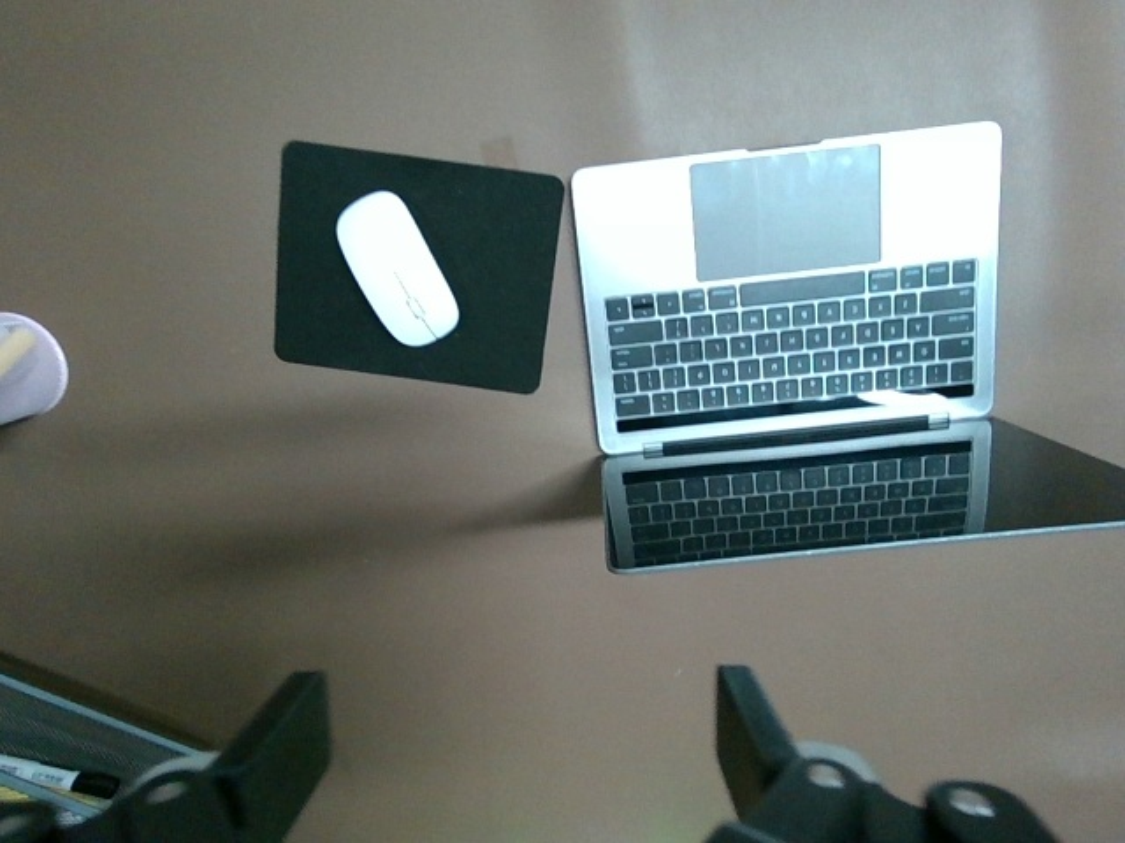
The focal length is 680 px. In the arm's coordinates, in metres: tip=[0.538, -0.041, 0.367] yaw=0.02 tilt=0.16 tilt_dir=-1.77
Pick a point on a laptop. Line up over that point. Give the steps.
Laptop: at (795, 294)
Spot straight below the gripper: (570, 393)
Offset right in the image ≈ 0.166 m
Offset up in the image ≈ 0.073 m
Image right, in the arm's axes = (cos(yaw), sin(yaw)) = (cos(0.02), sin(0.02)) = (1.000, 0.020)
Image up, in the arm's axes = (-sin(yaw), cos(yaw)) = (-0.020, 1.000)
Move = offset right × image right + offset up × image up = 0.166 × (1.000, 0.020) + 0.073 × (-0.020, 1.000) = (0.165, 0.076) m
Target = tip + move = (0.538, -0.041) + (0.165, 0.076) = (0.703, 0.035) m
Distance to move = √(0.165² + 0.076²) = 0.182 m
Lined up before the move (within 0.02 m)? 0.182 ≥ 0.02, so no
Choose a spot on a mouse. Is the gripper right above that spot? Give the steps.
Mouse: at (396, 271)
Spot straight below the gripper: (570, 393)
Offset right in the image ≈ -0.121 m
Offset up in the image ≈ 0.095 m
Image right, in the arm's axes = (cos(yaw), sin(yaw)) = (cos(0.02), sin(0.02)) = (1.000, 0.020)
Image up, in the arm's axes = (-sin(yaw), cos(yaw)) = (-0.020, 1.000)
Move = offset right × image right + offset up × image up = -0.121 × (1.000, 0.020) + 0.095 × (-0.020, 1.000) = (-0.123, 0.093) m
Target = tip + move = (0.538, -0.041) + (-0.123, 0.093) = (0.415, 0.052) m
Distance to move = √((-0.123)² + 0.093²) = 0.154 m
Lined up (within 0.02 m)? 0.154 ≥ 0.02, so no
